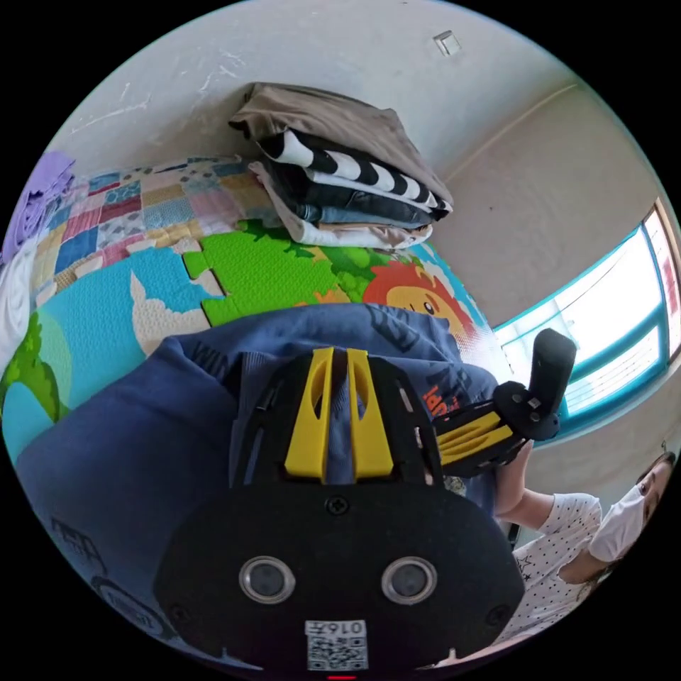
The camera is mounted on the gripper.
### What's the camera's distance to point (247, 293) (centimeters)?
20.7 cm

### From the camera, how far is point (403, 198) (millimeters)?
290 mm

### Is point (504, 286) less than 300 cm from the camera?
Yes

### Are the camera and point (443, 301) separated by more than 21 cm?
Yes

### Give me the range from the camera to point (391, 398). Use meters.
0.086 m

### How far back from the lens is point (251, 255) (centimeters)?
23.3 cm

